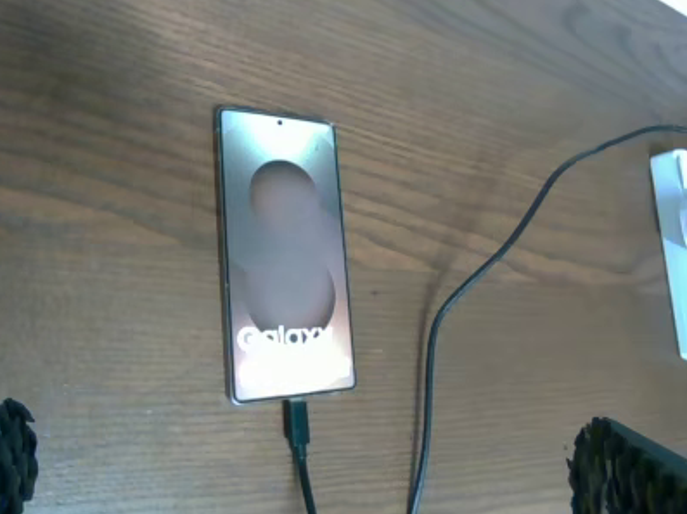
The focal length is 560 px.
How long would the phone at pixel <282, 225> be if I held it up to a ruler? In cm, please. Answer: Around 16.3 cm, longest side.
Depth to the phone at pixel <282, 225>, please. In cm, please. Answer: The camera is 32.6 cm from the phone at pixel <282, 225>.
